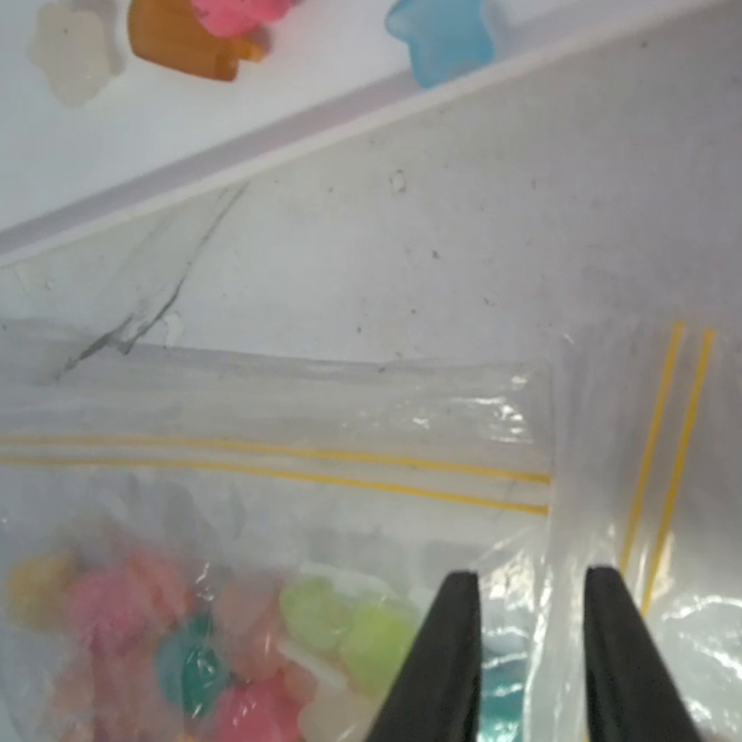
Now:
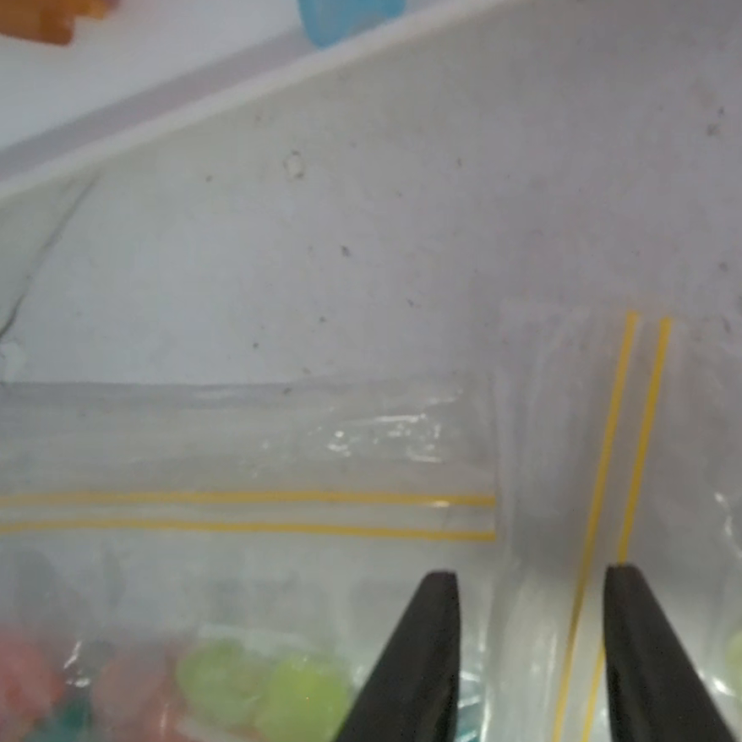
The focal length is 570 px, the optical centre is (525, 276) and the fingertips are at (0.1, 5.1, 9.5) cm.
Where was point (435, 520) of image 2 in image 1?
[499, 491]
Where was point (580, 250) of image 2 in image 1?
[634, 264]
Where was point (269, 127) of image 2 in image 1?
[380, 149]
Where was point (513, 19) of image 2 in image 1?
[583, 63]
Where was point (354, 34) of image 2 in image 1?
[452, 78]
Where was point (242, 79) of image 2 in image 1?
[362, 111]
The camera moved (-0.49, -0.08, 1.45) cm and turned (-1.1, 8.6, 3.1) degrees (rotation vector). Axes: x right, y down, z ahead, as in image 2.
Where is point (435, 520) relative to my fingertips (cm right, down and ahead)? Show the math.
Same point in image 1: (499, 491)
Lens distortion: small
Without the rotation = (499, 491) rotated by (1.1, -8.6, -3.1) degrees = (424, 485)
Shift in y = 485 - 520 = -35 px
Pixels from centre = 485 - 276 = 209 px
Depth = (focal length * move down - pixels from centre * move ahead) / shift = (570 * (-0.08) - 209 * 1.45) / (-35) = (-45.6 - 303.05) / (-35) = -348.65 / (-35) = 10.0 cm
Right of the camera ≈ -1.6 cm
Down from the camera ≈ 4.0 cm
From the fingertips = (right, down, depth) - fingertips = (-1.6, 4.0, 10.0) - (0.1, 5.1, 9.5) = (-1.7, -1.1, 0.5) cm
If I closed now, would that point be between the fingertips? maybe
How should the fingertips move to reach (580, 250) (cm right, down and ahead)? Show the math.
Same point in image 1: (634, 264)
Lens distortion: small
Without the rotation = (634, 264) rotated by (1.1, -8.6, -3.1) degrees = (546, 250)
Shift in x = 546 - 580 = -34 px
Pixels from centre = 546 - 525 = 21 px
Depth = (focal length * move right - pixels from centre * move ahead) / shift = (570 * (-0.49) - 21 * 1.45) / (-34) = (-279.3 - 30.45) / (-34) = -309.75 / (-34) = 9.1 cm
Right of the camera = (x - centre x) * depth / focal length = (580 - 525) * 9.1 / 570 = 0.9 cm
Down from the camera = (y - centre y) * depth / focal length = (250 - 276) * 9.1 / 570 = -0.4 cm
From the fingertips = (right, down, depth) - fingertips = (0.9, -0.4, 9.1) - (0.1, 5.1, 9.5) = (0.8, -5.5, -0.4) cm
If I closed now, would that point be between the fingertips? no
